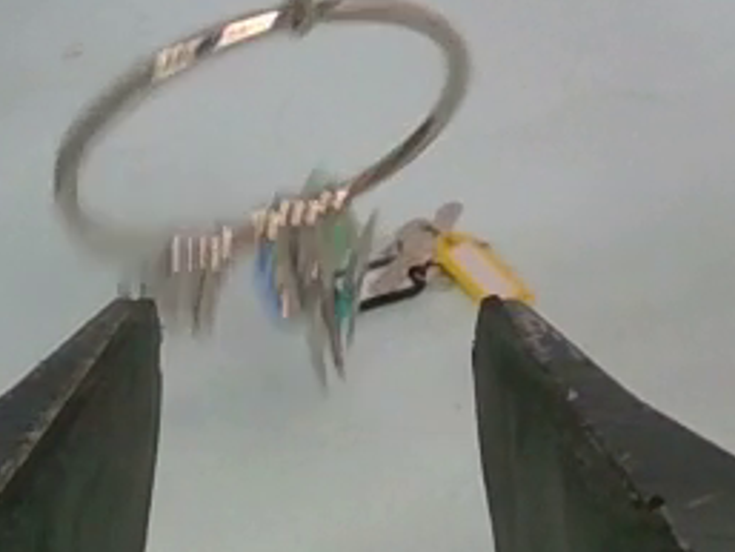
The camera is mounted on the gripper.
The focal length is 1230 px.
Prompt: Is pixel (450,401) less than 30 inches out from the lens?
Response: yes

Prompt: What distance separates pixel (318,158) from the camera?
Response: ~21.4 inches

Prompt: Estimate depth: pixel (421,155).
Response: ~21.8 inches

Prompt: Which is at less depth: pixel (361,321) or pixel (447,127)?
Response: pixel (361,321)

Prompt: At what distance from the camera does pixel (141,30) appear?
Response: ~23.1 inches

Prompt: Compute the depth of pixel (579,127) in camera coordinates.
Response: ~23.2 inches

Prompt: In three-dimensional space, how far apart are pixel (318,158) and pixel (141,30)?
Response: ~4.7 inches

